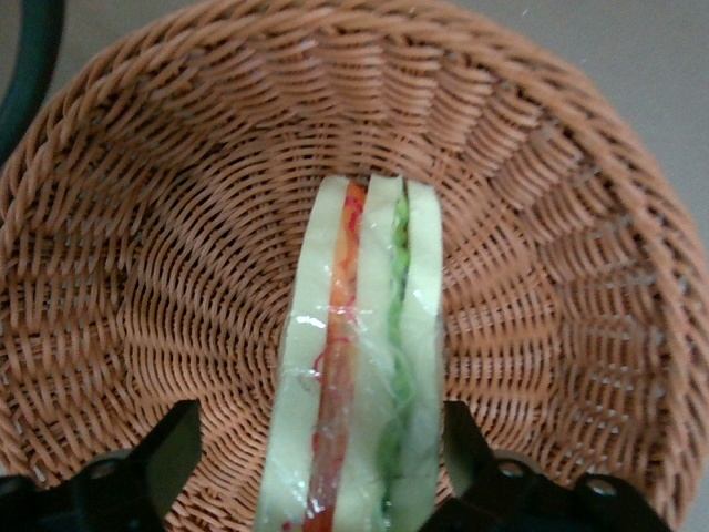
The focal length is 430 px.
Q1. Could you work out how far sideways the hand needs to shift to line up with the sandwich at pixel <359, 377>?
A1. 1.3 centimetres to the right

